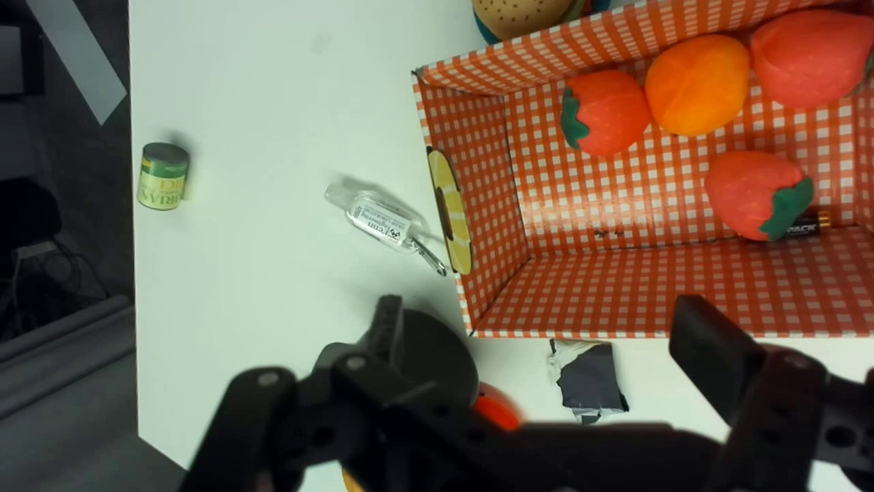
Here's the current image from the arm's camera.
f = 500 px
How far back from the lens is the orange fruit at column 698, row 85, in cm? approx. 28.9 cm
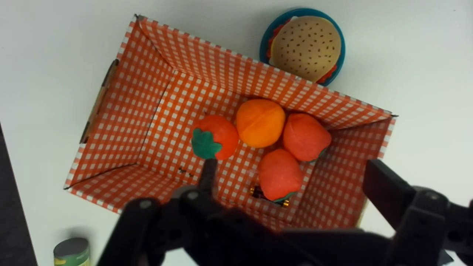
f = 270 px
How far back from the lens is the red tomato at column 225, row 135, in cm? approx. 29.5 cm
